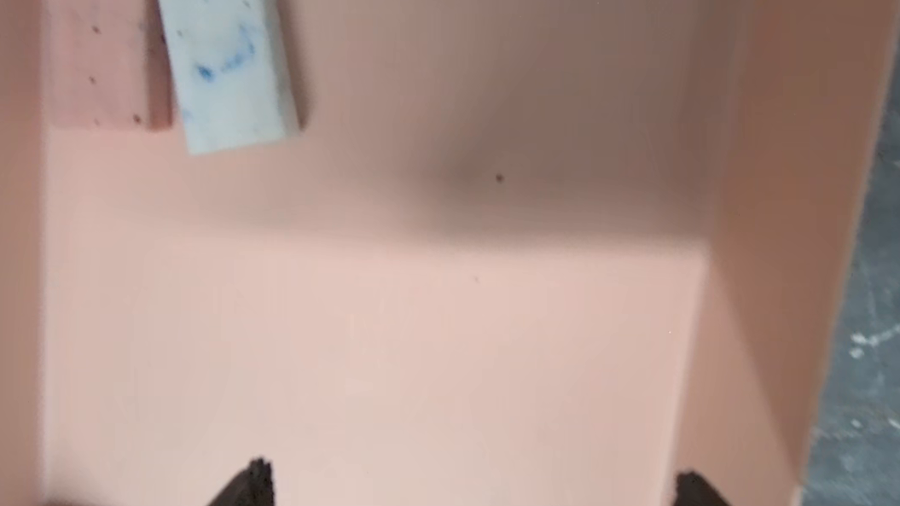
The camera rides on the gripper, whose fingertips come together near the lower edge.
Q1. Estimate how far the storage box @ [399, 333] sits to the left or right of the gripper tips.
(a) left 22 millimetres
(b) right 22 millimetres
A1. a

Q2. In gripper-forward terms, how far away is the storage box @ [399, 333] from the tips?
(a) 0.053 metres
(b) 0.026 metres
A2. a

